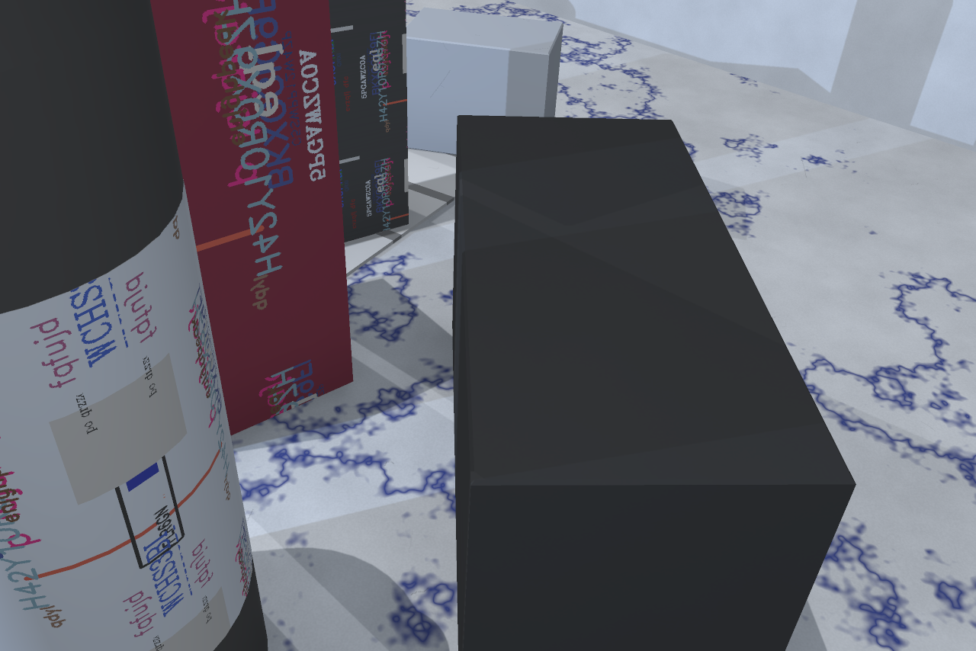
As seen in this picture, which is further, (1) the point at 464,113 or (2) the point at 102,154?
(1) the point at 464,113

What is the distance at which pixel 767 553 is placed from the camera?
0.649 feet

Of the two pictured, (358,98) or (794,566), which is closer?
(794,566)

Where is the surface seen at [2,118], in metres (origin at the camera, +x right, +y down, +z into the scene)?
(-0.066, -0.028, 0.120)

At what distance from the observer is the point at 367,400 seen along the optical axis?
0.344 meters

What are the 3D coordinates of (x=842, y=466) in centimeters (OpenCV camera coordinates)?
(7.6, 3.0, 18.8)

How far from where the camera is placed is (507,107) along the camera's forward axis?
1.607 feet

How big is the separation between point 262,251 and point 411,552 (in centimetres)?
11.0

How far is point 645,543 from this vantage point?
7.63 inches

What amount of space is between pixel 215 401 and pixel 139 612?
4.6cm

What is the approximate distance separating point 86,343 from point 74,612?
2.49 inches

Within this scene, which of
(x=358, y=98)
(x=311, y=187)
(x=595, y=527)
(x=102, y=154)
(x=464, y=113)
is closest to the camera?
(x=102, y=154)

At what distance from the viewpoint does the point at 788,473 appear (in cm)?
18.6

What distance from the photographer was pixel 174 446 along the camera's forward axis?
0.570ft

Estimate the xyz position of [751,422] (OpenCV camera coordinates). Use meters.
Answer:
(0.059, 0.022, 0.198)

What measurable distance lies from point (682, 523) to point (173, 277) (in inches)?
4.57

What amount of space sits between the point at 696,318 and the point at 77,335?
0.149m

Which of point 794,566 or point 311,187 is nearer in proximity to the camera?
point 794,566

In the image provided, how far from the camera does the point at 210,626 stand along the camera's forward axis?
0.207 m

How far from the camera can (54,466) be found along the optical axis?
15.4cm

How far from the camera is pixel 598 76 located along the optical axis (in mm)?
629

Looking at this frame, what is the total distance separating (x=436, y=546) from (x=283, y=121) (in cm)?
14.4

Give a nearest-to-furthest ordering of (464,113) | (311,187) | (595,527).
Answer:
(595,527) < (311,187) < (464,113)
